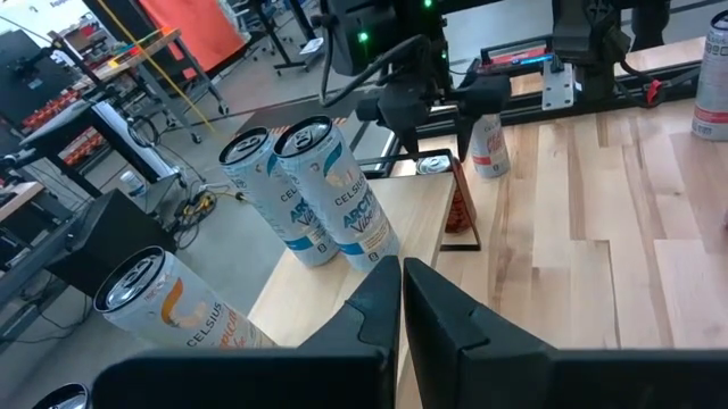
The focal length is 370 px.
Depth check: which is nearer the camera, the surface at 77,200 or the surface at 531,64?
It looks like the surface at 531,64 is nearer.
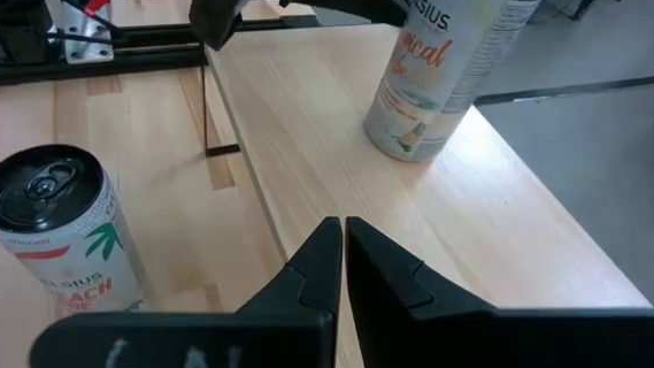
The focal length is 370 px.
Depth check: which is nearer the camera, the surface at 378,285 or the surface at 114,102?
It looks like the surface at 378,285 is nearer.
